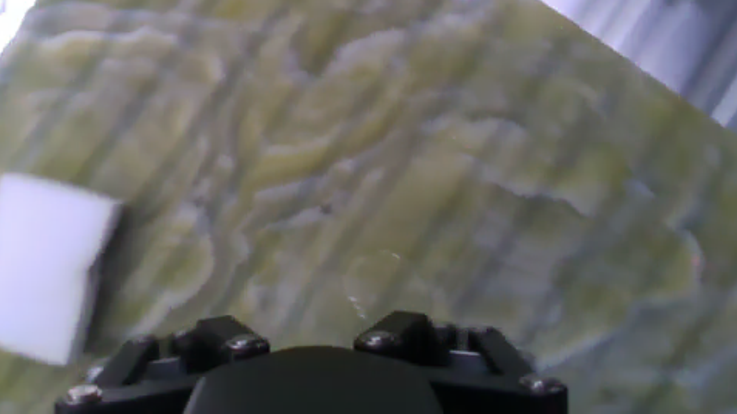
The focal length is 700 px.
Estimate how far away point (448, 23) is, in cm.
44.4
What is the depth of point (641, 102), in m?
0.434
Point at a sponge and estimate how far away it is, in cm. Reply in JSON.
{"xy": [27, 312], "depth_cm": 41.4}
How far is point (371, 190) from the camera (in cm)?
43.8
